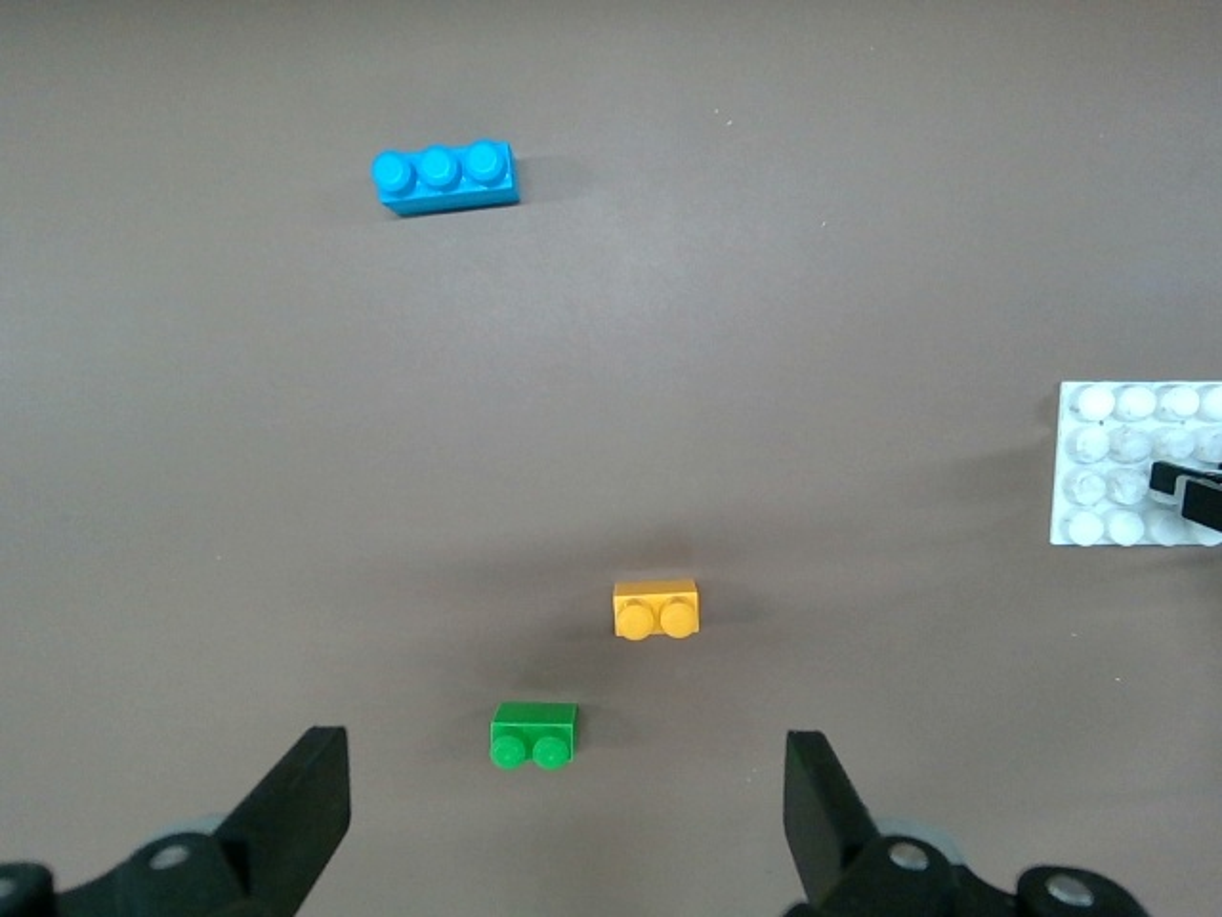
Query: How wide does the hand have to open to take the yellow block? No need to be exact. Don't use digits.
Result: four centimetres
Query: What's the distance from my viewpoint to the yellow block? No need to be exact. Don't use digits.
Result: fifty-six centimetres
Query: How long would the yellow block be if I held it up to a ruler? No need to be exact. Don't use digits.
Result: six centimetres
